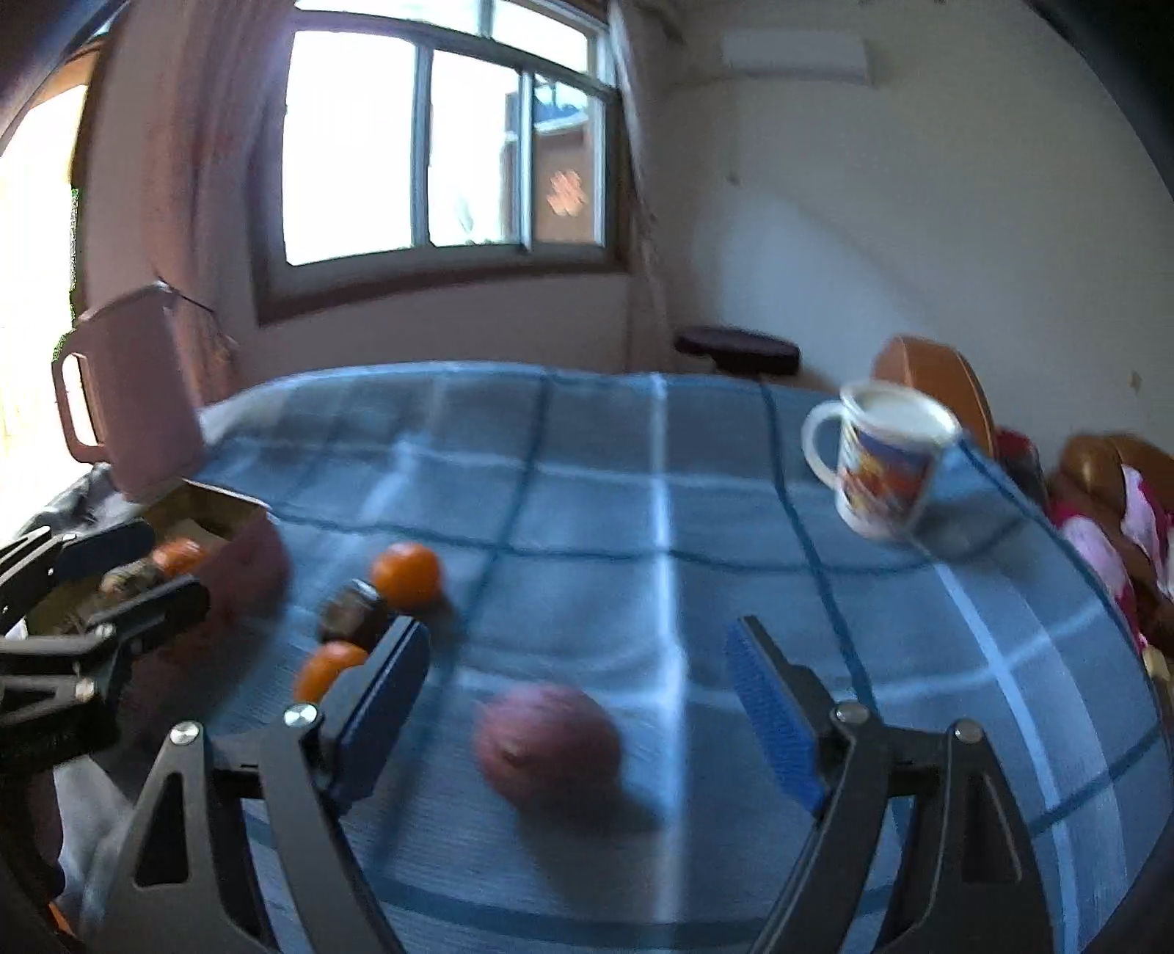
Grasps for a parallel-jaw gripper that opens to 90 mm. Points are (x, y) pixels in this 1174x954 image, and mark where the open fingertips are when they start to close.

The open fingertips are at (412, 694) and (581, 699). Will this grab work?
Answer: No

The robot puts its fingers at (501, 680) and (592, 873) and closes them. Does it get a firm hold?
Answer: Yes

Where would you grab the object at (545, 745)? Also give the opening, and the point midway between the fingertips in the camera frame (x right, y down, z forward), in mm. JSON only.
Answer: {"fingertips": [[454, 766], [646, 762]], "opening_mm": 69, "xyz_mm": [-8, 95, 140]}

